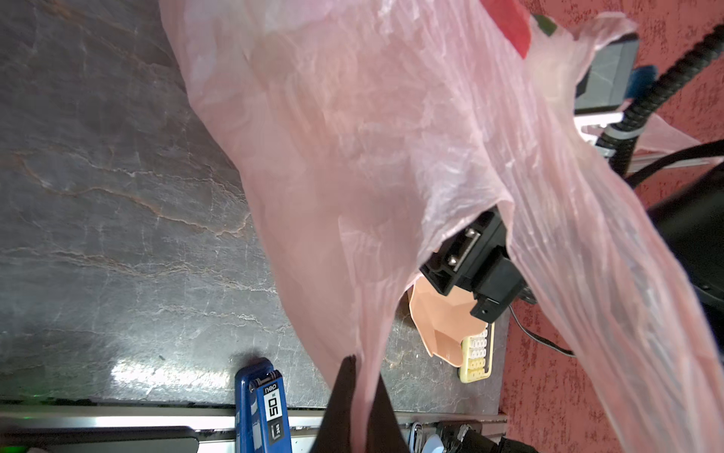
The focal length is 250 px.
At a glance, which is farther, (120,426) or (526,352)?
(526,352)

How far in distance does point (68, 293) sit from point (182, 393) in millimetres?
102

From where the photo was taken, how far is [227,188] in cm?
22.4

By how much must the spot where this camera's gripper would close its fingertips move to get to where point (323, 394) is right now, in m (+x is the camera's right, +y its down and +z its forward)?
(-0.040, 0.130, 0.197)

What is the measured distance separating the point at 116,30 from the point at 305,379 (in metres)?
0.317

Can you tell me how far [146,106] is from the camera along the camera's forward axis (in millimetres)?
186

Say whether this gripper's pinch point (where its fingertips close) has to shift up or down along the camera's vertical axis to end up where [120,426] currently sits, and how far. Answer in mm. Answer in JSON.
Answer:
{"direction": "down", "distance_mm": 69}

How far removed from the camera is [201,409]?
7.74 inches

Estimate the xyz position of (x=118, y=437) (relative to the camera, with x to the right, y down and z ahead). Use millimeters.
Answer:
(-146, 121, 154)

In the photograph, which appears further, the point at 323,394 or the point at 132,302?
the point at 323,394

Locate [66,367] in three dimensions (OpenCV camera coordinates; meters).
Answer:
(-0.183, 0.083, 0.159)

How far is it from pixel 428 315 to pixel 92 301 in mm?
387

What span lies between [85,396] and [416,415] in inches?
16.35

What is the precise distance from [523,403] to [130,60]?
39.22 inches

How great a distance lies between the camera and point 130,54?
0.180 metres

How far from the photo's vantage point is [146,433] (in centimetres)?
17.5

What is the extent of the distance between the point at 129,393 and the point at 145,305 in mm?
57

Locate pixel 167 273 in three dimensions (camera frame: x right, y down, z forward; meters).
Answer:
(-0.146, 0.034, 0.194)

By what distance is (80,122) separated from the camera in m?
0.164

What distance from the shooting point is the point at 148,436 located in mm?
175

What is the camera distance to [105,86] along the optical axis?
172 millimetres

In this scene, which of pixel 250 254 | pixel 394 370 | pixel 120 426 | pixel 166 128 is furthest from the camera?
pixel 394 370

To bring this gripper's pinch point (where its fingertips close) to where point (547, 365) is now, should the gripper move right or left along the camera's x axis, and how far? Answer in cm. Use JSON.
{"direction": "right", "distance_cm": 52.5}

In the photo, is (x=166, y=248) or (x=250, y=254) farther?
(x=250, y=254)

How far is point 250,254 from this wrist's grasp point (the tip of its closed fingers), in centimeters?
17.6

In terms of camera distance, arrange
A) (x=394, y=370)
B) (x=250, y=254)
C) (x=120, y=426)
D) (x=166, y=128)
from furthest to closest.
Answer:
1. (x=394, y=370)
2. (x=250, y=254)
3. (x=166, y=128)
4. (x=120, y=426)

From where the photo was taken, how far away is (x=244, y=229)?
233 mm
